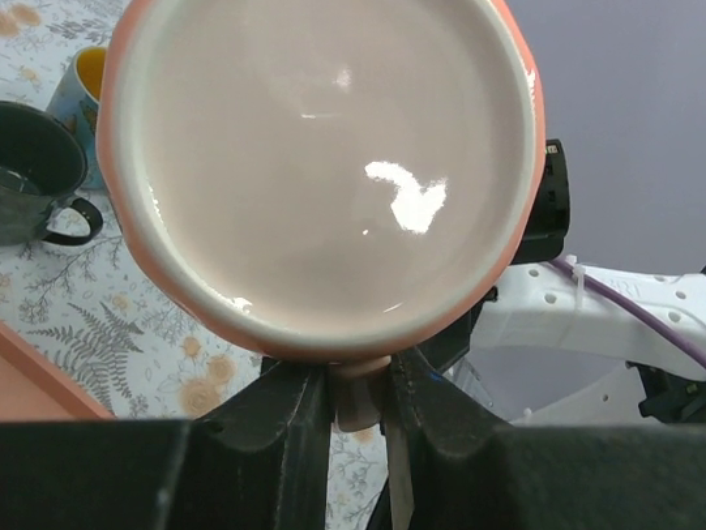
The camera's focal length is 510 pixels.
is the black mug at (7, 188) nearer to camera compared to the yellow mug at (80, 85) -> Yes
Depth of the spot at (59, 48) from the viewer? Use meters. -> Approx. 0.585 meters
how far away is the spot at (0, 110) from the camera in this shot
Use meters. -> Approx. 0.406 meters
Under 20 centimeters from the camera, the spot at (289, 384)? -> Yes
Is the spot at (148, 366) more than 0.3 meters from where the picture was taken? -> Yes
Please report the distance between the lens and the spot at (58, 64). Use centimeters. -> Approx. 57.3 centimeters
